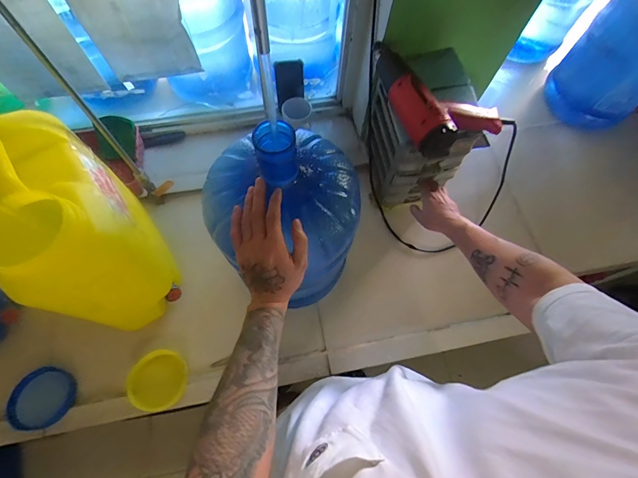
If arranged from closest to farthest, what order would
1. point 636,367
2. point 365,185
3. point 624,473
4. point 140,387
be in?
point 624,473 → point 636,367 → point 140,387 → point 365,185

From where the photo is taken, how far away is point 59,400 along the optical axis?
715 millimetres

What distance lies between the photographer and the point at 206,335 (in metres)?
1.00

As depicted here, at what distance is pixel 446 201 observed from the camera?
70.5 cm

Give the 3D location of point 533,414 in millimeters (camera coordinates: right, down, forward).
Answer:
(156, 128, 248)

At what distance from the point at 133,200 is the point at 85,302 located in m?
0.25

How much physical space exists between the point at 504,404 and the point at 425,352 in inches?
20.99

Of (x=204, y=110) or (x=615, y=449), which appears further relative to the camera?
(x=204, y=110)

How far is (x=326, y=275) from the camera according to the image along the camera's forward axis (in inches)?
26.23

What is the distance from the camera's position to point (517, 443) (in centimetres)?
22.5

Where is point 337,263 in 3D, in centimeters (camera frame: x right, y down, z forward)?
(3.7, 4.8, 66.2)

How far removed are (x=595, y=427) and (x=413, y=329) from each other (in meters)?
0.60

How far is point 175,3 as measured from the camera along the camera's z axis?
68.4cm

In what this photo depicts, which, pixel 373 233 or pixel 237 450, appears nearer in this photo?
pixel 237 450

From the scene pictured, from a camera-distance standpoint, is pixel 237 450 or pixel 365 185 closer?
pixel 237 450

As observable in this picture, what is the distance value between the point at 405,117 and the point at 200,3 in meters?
0.54

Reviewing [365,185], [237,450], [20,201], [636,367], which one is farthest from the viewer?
[365,185]

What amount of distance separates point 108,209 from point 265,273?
0.948ft

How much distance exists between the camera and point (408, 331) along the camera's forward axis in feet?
2.65

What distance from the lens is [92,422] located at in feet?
2.37

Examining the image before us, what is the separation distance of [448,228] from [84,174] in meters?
0.65

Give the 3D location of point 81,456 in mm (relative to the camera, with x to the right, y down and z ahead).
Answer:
(-869, 797, 1245)

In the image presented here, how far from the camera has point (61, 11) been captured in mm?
671
